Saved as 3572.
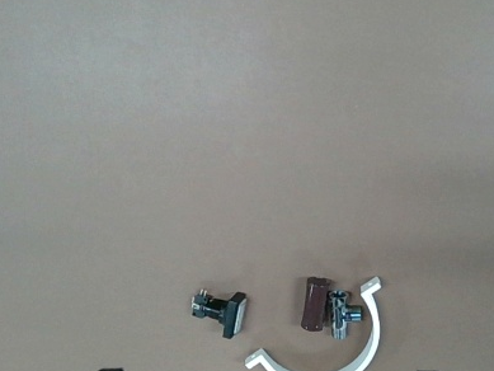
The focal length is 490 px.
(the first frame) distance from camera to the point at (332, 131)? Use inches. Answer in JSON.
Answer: {"answer_in": 22.4}
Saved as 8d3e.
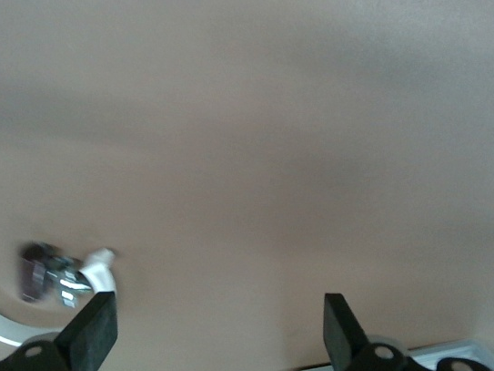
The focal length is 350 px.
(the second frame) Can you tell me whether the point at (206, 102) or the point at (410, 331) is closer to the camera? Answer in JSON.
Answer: {"answer": "point at (206, 102)"}
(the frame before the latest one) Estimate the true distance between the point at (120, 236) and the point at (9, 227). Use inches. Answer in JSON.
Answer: {"answer_in": 5.5}
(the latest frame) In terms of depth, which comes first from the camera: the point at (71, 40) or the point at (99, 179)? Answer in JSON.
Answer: {"answer": "point at (71, 40)"}
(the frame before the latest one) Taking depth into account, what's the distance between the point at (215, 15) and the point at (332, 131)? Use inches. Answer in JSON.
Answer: {"answer_in": 7.2}
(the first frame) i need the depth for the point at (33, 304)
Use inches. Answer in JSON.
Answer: {"answer_in": 25.8}
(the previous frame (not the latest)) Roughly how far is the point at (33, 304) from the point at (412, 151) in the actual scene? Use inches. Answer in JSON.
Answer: {"answer_in": 20.2}
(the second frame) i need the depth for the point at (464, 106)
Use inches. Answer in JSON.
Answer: {"answer_in": 13.4}
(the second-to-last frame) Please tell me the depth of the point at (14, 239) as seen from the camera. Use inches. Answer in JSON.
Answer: {"answer_in": 25.3}
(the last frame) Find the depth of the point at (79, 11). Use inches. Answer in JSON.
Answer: {"answer_in": 10.6}
